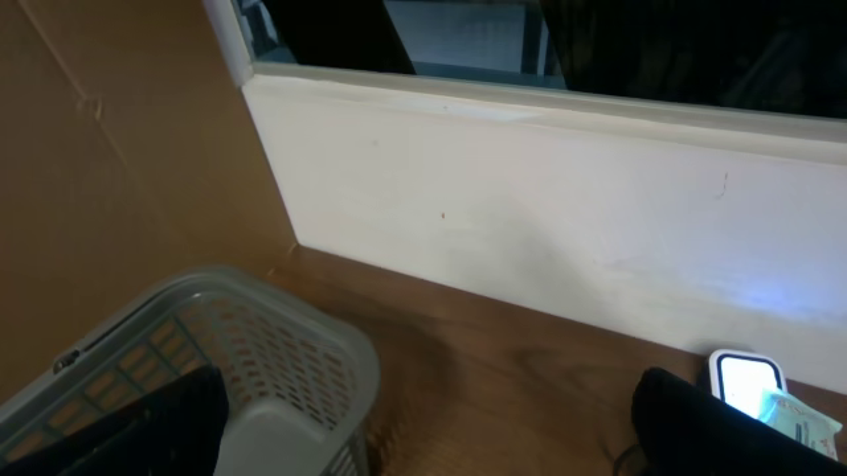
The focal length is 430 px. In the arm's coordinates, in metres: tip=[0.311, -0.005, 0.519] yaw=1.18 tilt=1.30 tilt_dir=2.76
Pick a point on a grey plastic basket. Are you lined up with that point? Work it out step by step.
Grey plastic basket: pixel (295, 358)
Going straight down, the gripper lands: below the picture
Error right in the picture ≈ -0.168 m
Error up in the picture ≈ 0.235 m
Picture right, in the arm's axes = (cos(yaw), sin(yaw)) = (cos(1.18), sin(1.18)) = (0.381, 0.925)
Picture up, in the arm's axes = (-sin(yaw), cos(yaw)) = (-0.925, 0.381)
Move = error right * picture right + error up * picture up = -0.168 * (0.381, 0.925) + 0.235 * (-0.925, 0.381) = (-0.281, -0.066) m
New position = tip + move = (0.311, -0.005) + (-0.281, -0.066) = (0.030, -0.071) m
Distance to move = sqrt((-0.281)^2 + (-0.066)^2) = 0.289 m
Lined up (within 0.02 m)? 0.289 >= 0.02, so no
